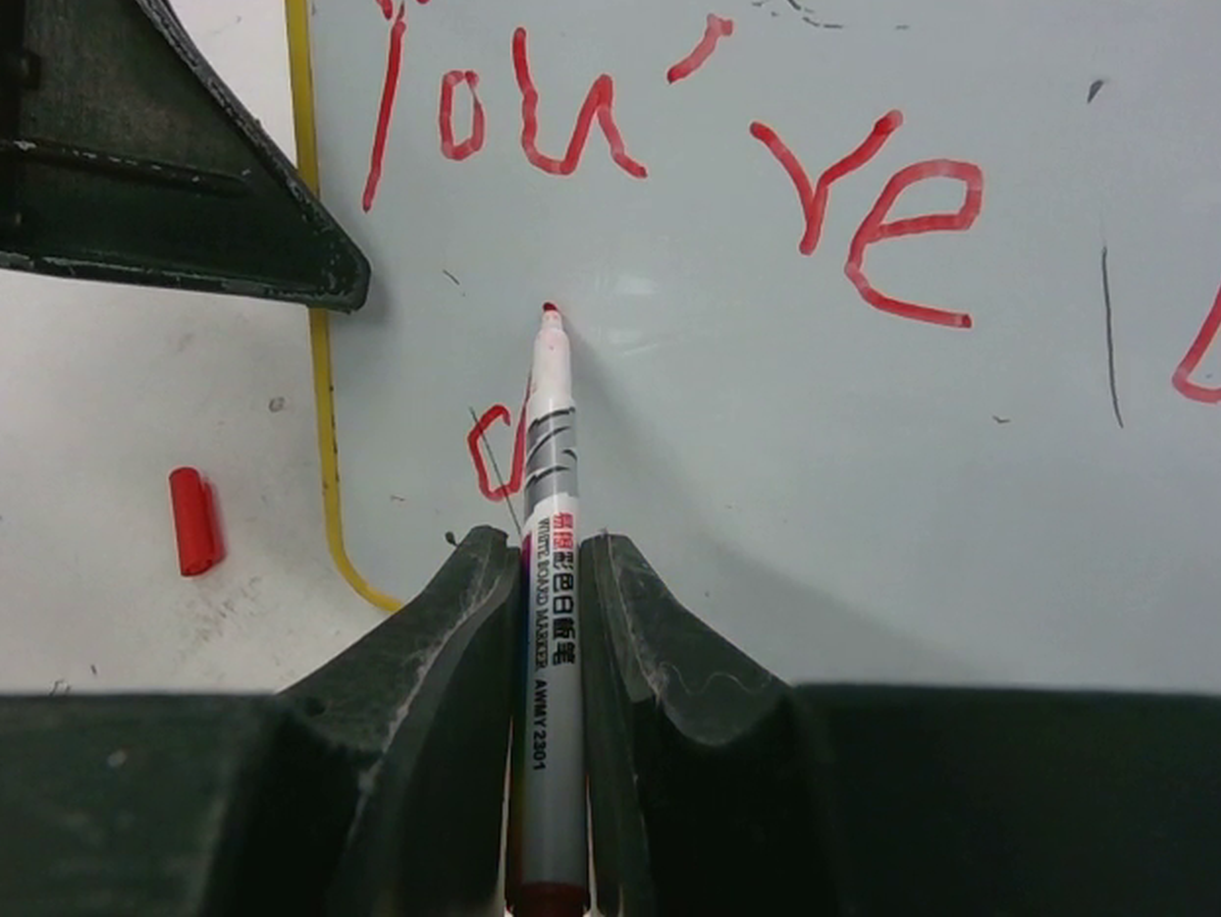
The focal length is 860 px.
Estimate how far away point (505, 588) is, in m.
0.112
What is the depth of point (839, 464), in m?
0.183
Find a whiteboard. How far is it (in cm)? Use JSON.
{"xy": [870, 470], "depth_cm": 18.0}
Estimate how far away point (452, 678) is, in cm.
7.9
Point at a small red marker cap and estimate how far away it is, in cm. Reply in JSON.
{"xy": [189, 489], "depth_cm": 31.8}
